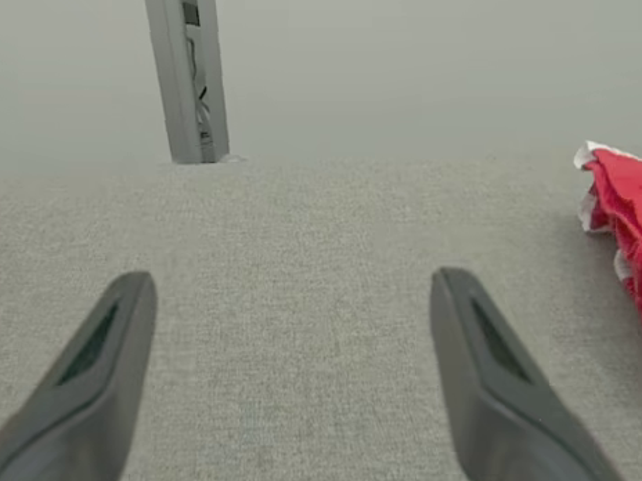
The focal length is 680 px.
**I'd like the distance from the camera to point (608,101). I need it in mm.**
740

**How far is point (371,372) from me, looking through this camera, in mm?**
260

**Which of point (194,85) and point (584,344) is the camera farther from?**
point (194,85)

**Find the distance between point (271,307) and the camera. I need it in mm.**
293

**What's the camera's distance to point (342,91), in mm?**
717

